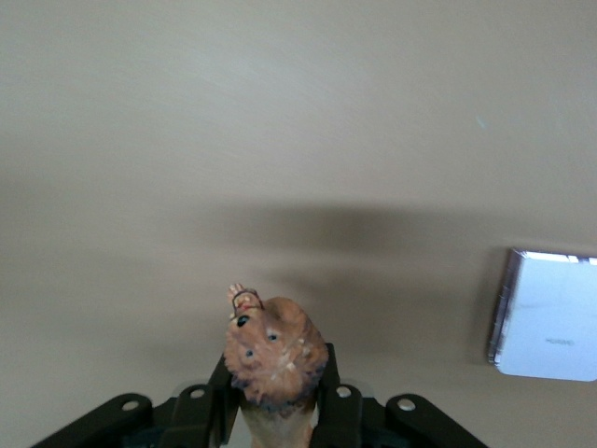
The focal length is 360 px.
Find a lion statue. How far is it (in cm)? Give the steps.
Pixel: (274, 353)
Endpoints: (225, 364), (322, 371)
Apparent size = √((322 − 225)² + (371 − 364)²) = 97 px
True size ≈ 3.3 cm
Depth = focal length × true size ÷ apparent size = 360 × 3.3 ÷ 97 = 12.2 cm
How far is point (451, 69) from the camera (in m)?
0.227
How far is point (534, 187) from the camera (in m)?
0.238
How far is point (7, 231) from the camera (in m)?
0.264
